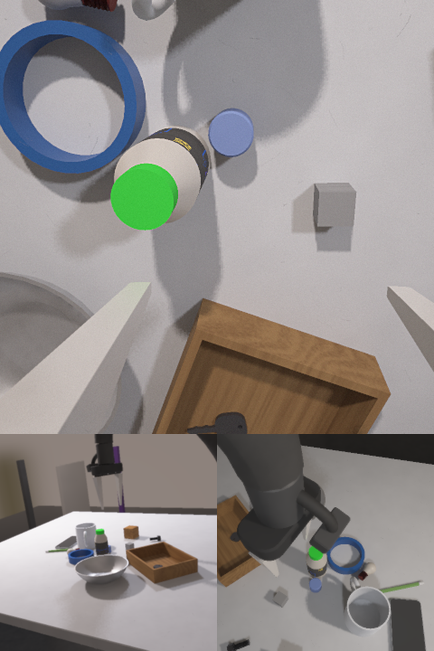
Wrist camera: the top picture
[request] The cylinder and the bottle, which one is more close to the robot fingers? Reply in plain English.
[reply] The jaws are nearer to one of the cylinder and the bottle, namely the bottle.
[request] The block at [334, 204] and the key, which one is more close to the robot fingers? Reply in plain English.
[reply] The jaws are nearer to one of the block at [334, 204] and the key, namely the block.
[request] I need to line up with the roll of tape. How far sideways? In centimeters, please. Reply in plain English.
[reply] The horizontal offset in the image from the tool tip to the roll of tape is 15.5 centimetres left.
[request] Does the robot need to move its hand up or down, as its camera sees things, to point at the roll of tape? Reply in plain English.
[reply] To point right at the roll of tape, the image-frame shift for the gripper is up.
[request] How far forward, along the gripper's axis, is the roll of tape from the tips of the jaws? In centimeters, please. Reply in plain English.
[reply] Moving straight along its axis, the tool tip reaches the level of the roll of tape after 15.7 centimetres.
